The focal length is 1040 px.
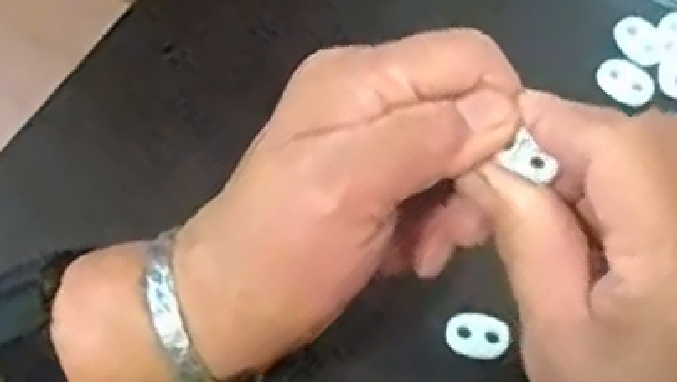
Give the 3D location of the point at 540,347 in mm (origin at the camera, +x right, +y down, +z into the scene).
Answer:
(52, 40, 266)

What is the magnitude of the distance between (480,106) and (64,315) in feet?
0.432

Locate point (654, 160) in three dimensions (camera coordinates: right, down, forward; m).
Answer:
(0.077, -0.008, 0.252)

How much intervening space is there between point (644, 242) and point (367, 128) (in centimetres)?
7.7

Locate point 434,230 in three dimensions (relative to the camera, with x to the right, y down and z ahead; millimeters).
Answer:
(29, 12, 310)

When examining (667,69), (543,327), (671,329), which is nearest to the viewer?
(671,329)

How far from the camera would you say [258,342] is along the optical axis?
0.292 meters

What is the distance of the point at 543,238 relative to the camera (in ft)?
0.898

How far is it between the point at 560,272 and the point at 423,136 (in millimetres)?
50

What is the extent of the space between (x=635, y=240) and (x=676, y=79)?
18.3cm

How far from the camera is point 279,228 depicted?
271mm

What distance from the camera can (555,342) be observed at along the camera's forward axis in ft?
0.864

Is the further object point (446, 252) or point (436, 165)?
point (446, 252)

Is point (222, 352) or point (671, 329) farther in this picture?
point (222, 352)

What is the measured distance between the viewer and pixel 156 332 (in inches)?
11.59

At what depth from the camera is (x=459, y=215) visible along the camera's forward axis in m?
0.307

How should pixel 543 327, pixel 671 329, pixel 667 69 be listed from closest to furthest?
1. pixel 671 329
2. pixel 543 327
3. pixel 667 69

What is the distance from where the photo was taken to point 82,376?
293 mm

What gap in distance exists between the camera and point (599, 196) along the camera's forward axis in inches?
9.95

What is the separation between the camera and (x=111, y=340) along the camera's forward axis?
295 millimetres

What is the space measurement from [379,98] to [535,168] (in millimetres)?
48

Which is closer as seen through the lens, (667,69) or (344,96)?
(344,96)

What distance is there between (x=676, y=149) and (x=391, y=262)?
4.16 inches
